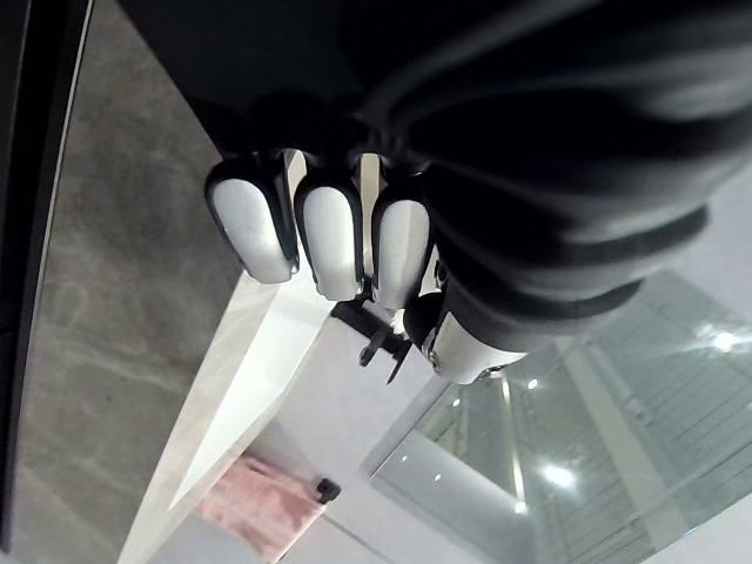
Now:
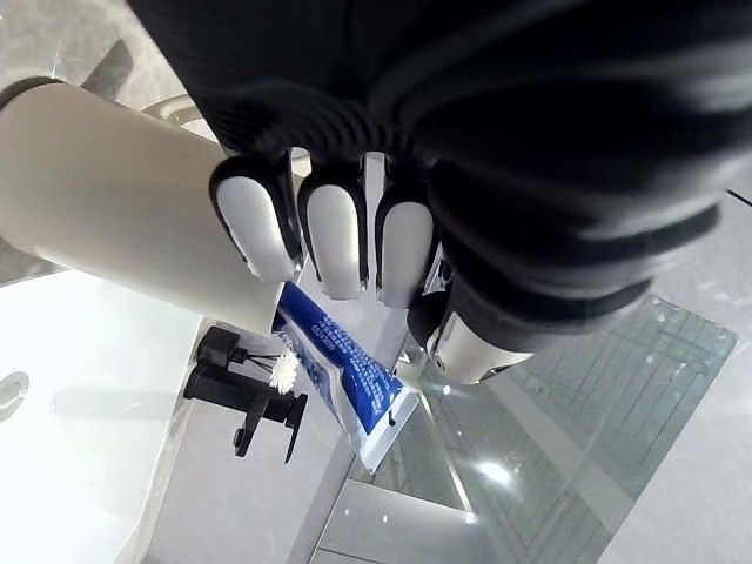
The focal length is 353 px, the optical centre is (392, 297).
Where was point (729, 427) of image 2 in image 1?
out of view
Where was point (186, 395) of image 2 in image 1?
[333, 314]
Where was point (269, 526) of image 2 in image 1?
[358, 428]
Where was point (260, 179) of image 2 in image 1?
on the gripper
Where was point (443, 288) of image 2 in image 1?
on the gripper
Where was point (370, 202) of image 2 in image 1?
on the gripper
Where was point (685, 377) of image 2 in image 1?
out of view
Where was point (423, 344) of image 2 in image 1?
on the gripper
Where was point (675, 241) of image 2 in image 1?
on the gripper
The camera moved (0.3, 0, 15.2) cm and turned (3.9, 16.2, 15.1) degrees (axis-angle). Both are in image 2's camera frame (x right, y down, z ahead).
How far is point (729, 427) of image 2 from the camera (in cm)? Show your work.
Same point in image 1: out of view, so can't triangulate
Depth by eye ~ 87.7 cm
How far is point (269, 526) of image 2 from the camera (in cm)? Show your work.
Same point in image 1: (358, 428)
Lens distortion: small
With the camera's turn undone = (358, 428) rotated by (-3.9, -16.2, -15.1) degrees = (293, 483)
Disparity in y = 483 - 526 = -43 px
Pixels from centre = 483 - 297 = 186 px
Depth = (focal length * move down - pixels from centre * move ahead) / disparity = (353 * 0 - 186 * 15.2) / (-43) = (0 - 2827.2) / (-43) = -2827.2 / (-43) = 65.7 cm
